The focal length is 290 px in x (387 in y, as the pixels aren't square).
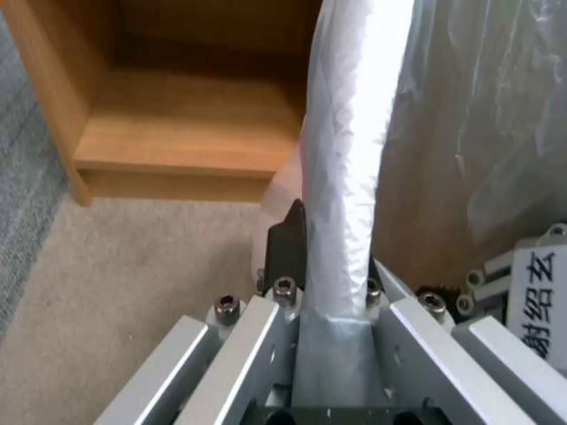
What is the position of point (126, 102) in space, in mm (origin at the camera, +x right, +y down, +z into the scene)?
(-262, -138, 478)

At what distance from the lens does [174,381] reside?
0.075 m

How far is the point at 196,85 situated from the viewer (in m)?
0.535

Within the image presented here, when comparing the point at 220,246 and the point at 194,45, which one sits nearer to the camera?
the point at 220,246

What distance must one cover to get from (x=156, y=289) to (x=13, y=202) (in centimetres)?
25.0

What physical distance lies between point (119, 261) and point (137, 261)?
2.4cm

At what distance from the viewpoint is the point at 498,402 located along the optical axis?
61 millimetres

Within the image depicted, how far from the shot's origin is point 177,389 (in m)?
0.075

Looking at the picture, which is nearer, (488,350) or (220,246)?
(488,350)

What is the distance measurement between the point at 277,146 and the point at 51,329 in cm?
35.8

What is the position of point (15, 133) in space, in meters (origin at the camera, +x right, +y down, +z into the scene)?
(-0.465, -0.104, 0.496)

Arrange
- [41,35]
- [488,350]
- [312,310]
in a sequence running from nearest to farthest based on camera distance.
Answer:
1. [488,350]
2. [312,310]
3. [41,35]

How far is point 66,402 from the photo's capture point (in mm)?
315

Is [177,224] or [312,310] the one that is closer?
[312,310]

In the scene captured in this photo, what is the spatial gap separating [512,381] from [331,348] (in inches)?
1.82

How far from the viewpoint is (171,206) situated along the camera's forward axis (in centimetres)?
46.8

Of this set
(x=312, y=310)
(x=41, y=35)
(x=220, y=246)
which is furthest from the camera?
(x=220, y=246)

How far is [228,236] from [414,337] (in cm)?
39.7

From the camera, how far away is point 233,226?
1.534 ft

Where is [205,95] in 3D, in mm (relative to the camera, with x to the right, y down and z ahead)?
(-143, -159, 522)

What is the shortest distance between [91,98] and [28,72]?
0.131 metres

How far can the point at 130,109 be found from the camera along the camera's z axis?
0.471m

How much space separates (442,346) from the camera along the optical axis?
0.074 metres
